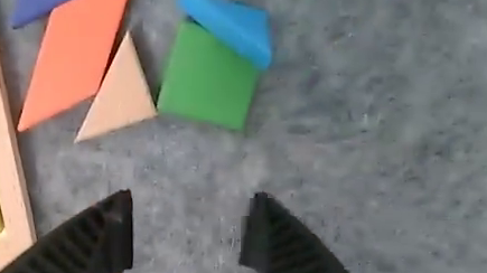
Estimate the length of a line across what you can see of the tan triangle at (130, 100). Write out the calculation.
Actual size ~ 2.3 cm
Edge pixels: (101, 86), (155, 112)
Size in the image = sqrt((155 - 101)**2 + (112 - 86)**2) = 60 px
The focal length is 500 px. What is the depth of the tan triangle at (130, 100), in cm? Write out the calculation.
Depth = focal length * actual size / size in the image = 500 * 2.3 / 60 = 19.2 cm
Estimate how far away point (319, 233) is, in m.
0.212
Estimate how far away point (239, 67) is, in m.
0.194
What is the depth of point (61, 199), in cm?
20.6
